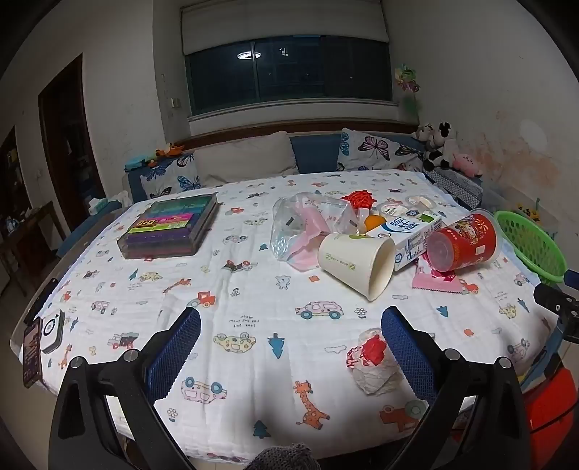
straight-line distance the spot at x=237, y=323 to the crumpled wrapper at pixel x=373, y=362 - 16.1 centimeters.
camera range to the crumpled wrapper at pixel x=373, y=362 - 15.5 centimeters.
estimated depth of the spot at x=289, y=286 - 29.5 centimeters.
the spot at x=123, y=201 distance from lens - 135.7 centimeters.
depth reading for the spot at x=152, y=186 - 126.7 centimeters.
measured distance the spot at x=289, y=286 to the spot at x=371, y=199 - 22.5 centimeters.
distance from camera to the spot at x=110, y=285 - 31.8 centimeters.
